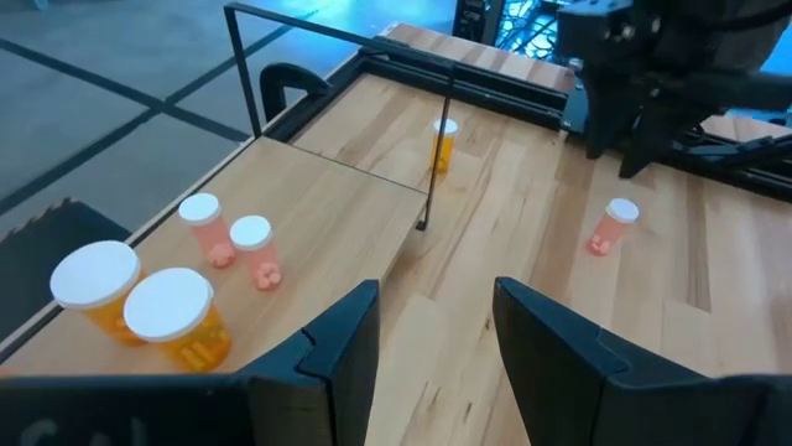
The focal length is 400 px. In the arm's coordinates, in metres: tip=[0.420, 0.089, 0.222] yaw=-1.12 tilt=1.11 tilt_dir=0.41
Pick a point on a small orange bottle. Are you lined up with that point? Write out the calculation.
Small orange bottle: at (623, 212)
Spot straight below the gripper: below the picture
Offset right in the picture ~ 0.211 m
Offset up in the picture ~ 0.204 m
Picture right, in the arm's axes = (cos(yaw), sin(yaw)) = (cos(-1.12), sin(-1.12)) = (0.436, -0.900)
Picture up, in the arm's axes = (-sin(yaw), cos(yaw)) = (0.900, 0.436)
Move = offset right * picture right + offset up * picture up = 0.211 * (0.436, -0.900) + 0.204 * (0.900, 0.436) = (0.276, -0.101) m
Target = tip + move = (0.420, 0.089) + (0.276, -0.101) = (0.696, -0.012) m
Length of the move = sqrt(0.276**2 + (-0.101)**2) = 0.294 m
Lined up (within 0.02 m)? 0.294 >= 0.02, so no
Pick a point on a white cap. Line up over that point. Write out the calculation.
White cap: at (97, 273)
Spot straight below the gripper: below the picture
Offset right in the picture ~ -0.182 m
Offset up in the picture ~ 0.080 m
Picture right, in the arm's axes = (cos(yaw), sin(yaw)) = (cos(-1.12), sin(-1.12)) = (0.436, -0.900)
Picture up, in the arm's axes = (-sin(yaw), cos(yaw)) = (0.900, 0.436)
Move = offset right * picture right + offset up * picture up = -0.182 * (0.436, -0.900) + 0.080 * (0.900, 0.436) = (-0.007, 0.199) m
Target = tip + move = (0.420, 0.089) + (-0.007, 0.199) = (0.413, 0.288) m
Length of the move = sqrt((-0.007)**2 + 0.199**2) = 0.199 m
Already lined up (within 0.02 m)? 0.199 >= 0.02, so no
